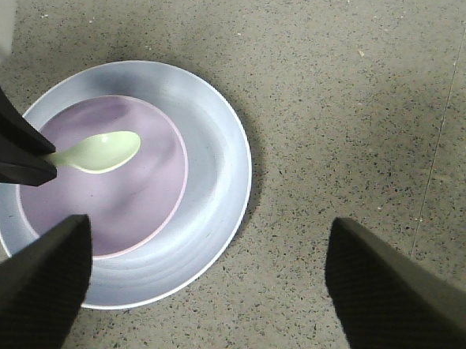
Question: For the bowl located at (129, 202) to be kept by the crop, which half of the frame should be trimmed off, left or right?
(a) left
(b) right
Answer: b

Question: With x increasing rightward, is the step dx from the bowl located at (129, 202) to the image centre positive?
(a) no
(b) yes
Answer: b

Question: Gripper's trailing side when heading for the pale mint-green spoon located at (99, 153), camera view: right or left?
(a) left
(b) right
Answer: b

